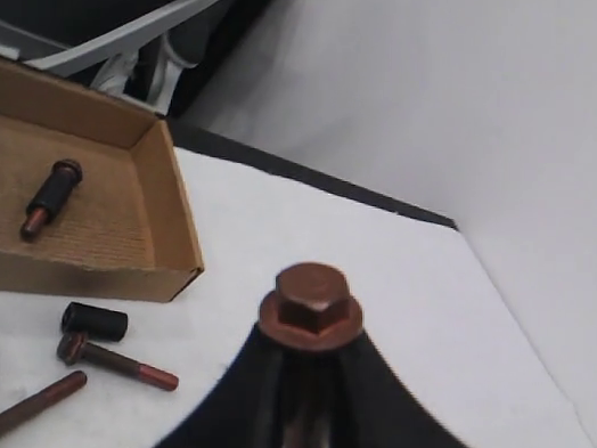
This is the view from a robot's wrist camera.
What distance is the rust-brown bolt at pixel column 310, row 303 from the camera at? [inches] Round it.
4 inches
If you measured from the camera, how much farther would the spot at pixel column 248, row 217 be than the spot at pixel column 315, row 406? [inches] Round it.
17 inches
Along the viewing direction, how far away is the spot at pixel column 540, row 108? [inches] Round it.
32 inches
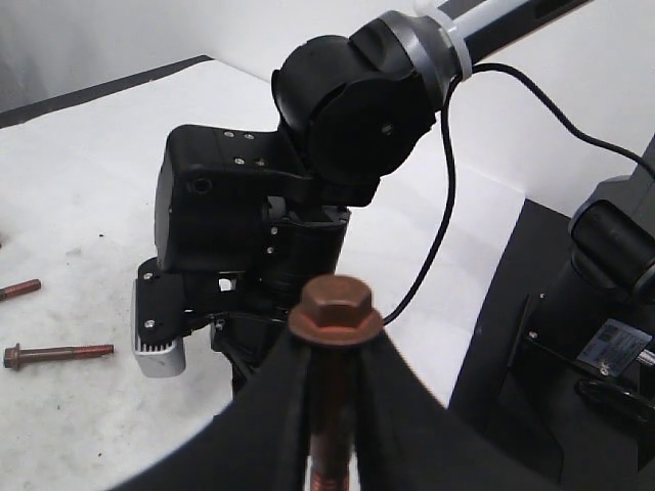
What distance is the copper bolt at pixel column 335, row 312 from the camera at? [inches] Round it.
4 inches
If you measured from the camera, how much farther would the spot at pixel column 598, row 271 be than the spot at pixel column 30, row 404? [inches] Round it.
4 inches
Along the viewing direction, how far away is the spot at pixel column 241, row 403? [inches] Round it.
3 inches
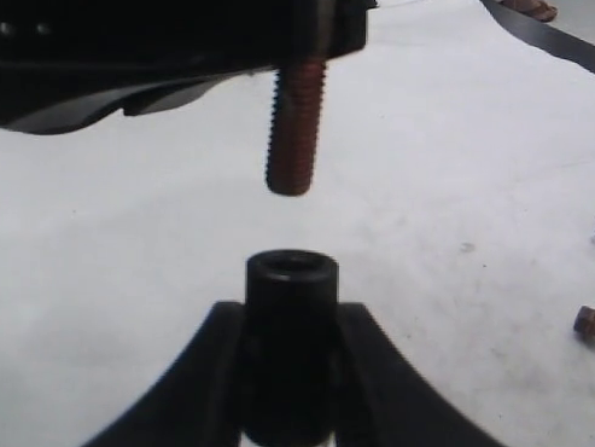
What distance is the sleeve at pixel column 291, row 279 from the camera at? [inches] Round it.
4 inches
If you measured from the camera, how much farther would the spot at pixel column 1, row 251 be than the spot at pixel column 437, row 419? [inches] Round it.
12 inches
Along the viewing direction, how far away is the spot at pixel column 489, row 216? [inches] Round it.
16 inches
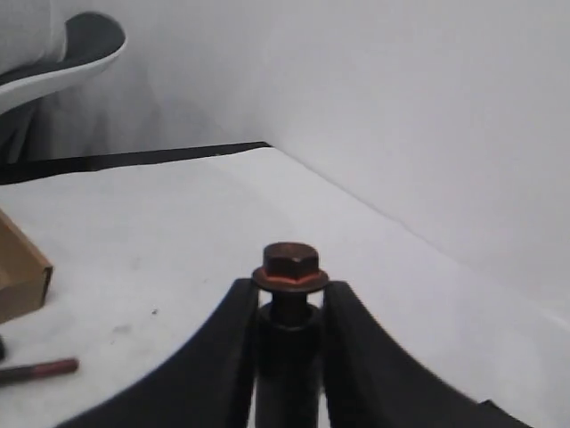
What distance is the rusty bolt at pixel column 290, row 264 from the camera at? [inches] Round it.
4 inches
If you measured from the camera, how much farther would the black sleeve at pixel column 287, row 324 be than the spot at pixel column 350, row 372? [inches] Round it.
1 inch
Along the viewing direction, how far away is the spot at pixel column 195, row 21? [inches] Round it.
28 inches
